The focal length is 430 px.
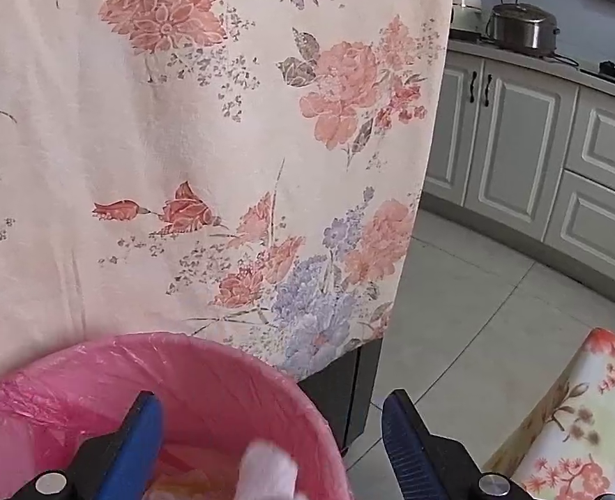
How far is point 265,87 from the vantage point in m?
0.33

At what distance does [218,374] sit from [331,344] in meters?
0.31

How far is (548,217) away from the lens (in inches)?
58.46

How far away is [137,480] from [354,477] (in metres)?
0.90

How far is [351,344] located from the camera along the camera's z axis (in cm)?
60.2

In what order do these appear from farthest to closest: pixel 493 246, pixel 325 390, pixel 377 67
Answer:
1. pixel 493 246
2. pixel 325 390
3. pixel 377 67

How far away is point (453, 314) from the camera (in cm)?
133.5

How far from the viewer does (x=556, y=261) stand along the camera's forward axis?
151.9 cm

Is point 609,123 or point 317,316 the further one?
point 609,123

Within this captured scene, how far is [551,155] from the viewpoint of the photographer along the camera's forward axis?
1.39 metres

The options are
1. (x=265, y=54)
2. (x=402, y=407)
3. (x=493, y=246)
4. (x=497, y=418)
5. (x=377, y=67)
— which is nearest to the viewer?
(x=402, y=407)

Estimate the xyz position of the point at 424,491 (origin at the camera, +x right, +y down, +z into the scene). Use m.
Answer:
(0.027, 0.052, 0.081)

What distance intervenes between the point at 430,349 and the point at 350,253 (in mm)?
804

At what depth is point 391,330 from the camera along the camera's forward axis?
50.13 inches

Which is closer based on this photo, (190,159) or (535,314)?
(190,159)

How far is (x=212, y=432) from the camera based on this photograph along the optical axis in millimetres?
306

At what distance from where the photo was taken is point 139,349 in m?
0.27

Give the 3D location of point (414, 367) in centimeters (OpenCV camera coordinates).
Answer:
(30.2, 32.1, 114.2)

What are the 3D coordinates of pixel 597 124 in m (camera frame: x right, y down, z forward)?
(1.018, -0.462, 1.212)

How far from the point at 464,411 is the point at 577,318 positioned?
0.66 metres

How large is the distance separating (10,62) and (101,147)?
0.09 metres

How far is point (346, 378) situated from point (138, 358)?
49.9cm

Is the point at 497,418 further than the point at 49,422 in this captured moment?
Yes
